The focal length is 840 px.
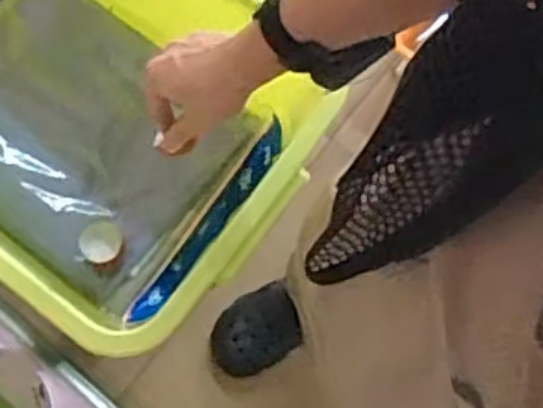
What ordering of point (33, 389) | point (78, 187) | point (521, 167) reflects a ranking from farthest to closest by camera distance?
point (33, 389)
point (78, 187)
point (521, 167)

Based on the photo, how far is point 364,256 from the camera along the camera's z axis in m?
0.508

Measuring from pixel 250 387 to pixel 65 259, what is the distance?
60.4 centimetres

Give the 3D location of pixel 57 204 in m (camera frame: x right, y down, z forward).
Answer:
(-0.255, 0.001, 0.986)

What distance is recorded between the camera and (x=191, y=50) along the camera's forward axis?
2.252 feet

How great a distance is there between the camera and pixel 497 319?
40.7 cm

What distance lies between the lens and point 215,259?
767mm

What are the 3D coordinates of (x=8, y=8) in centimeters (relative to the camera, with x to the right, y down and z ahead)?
(-33.4, -24.8, 102.2)

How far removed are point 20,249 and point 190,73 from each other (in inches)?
16.33

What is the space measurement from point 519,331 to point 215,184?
64.6 cm

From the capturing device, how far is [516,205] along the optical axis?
385 mm

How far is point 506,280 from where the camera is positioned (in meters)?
0.396

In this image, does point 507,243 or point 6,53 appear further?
point 6,53

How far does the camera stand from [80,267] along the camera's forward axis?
0.992 metres

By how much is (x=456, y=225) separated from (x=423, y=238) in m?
0.031

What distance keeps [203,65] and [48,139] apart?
38.9cm

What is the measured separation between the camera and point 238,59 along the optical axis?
63.5 cm

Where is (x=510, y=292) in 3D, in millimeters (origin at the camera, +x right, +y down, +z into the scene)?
(105, 39, 393)

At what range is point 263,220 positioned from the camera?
0.782 meters

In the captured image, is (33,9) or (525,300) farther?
(33,9)

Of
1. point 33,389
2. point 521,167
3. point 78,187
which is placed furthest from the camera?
point 33,389

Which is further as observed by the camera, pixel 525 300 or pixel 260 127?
pixel 260 127

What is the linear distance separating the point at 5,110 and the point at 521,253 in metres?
0.747
